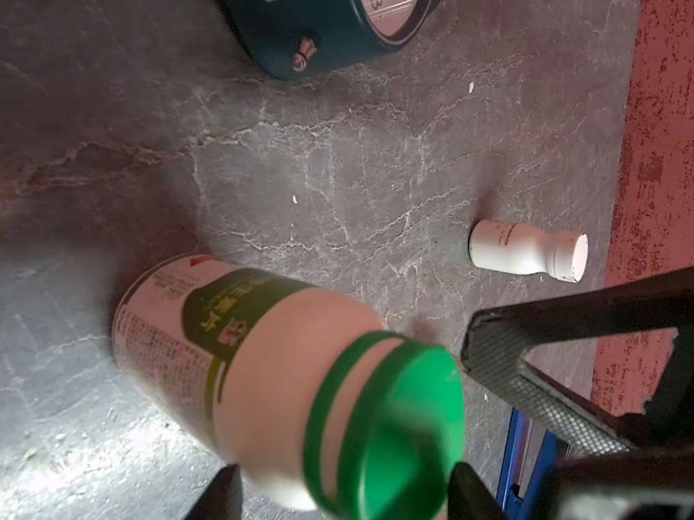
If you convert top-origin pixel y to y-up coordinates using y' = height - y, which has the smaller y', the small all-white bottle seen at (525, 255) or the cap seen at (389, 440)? The cap.
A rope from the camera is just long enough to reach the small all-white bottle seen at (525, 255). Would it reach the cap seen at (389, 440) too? Yes.
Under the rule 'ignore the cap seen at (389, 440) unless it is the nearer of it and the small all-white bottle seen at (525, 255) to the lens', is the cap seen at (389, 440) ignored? No.
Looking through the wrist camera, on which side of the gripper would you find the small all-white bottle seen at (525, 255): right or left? Right.
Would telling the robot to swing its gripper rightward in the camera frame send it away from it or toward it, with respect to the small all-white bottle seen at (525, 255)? Toward it.
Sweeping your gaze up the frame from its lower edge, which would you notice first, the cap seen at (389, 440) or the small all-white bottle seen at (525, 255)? The cap.
